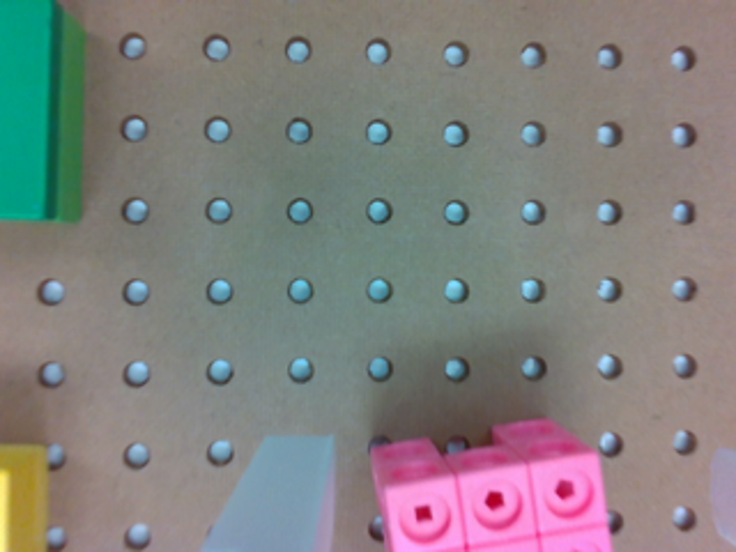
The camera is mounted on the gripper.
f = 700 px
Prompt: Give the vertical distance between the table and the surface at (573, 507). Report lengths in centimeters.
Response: about 3.9 centimeters

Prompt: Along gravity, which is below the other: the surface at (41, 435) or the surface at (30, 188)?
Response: the surface at (41, 435)

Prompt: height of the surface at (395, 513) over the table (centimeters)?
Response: about 4.0 centimeters

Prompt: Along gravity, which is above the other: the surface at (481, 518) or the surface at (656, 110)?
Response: the surface at (481, 518)

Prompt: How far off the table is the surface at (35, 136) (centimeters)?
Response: about 3.0 centimeters

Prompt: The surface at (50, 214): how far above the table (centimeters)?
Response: about 2.6 centimeters

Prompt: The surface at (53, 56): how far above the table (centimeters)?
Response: about 2.7 centimeters

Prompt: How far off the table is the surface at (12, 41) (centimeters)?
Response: about 3.0 centimeters

